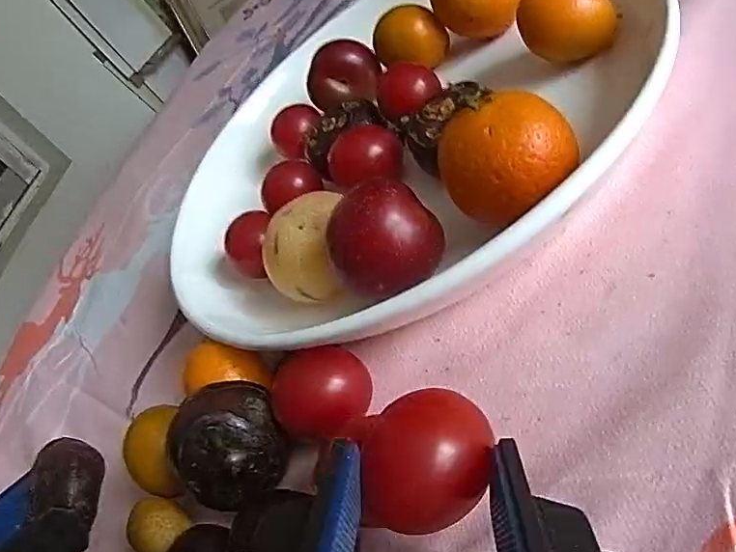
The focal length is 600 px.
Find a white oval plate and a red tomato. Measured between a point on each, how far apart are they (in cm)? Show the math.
White oval plate: at (626, 133), depth ≈ 15.4 cm
Red tomato: at (428, 458), depth ≈ 12.1 cm
Difference across the image ≈ 9.7 cm
Depth difference = 15.4 - 12.1 = 3.3 cm
Straight-line distance = sqrt(difference across the image^2 + depth difference^2) = sqrt(9.7^2 + 3.3^2) = 10.2 cm
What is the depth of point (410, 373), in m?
0.196
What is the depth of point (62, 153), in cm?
123.4
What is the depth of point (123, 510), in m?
0.242
